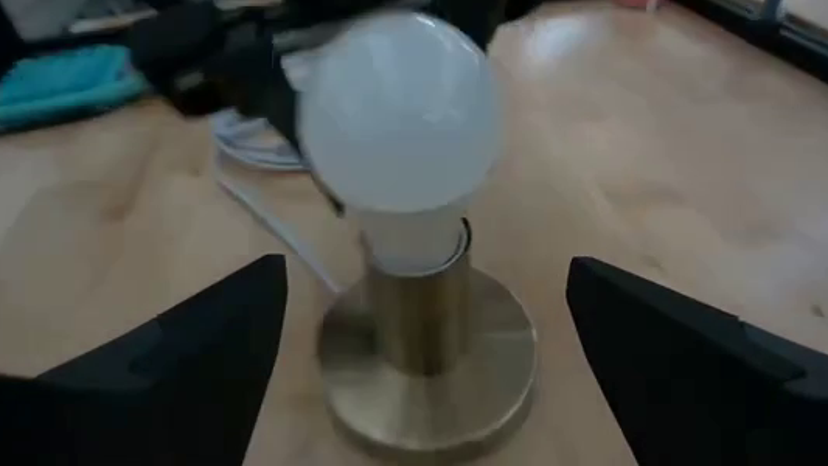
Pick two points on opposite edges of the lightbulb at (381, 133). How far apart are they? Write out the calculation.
Real size ≈ 5.6 cm
Opposite edges: (300, 99), (484, 176)
Size in pixels = √((484 − 300)² + (176 − 99)²) = 199 px
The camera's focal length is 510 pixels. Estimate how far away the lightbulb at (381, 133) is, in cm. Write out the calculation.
Distance = focal length × real size / size in pixels = 510 × 5.6 / 199 = 14.4 cm
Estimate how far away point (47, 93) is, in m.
0.452
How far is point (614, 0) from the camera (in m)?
0.550
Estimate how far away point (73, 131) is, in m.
0.440
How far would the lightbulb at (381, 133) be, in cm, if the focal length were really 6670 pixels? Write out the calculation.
Distance = focal length × real size / size in pixels = 6670 × 5.6 / 199 = 187.7 cm
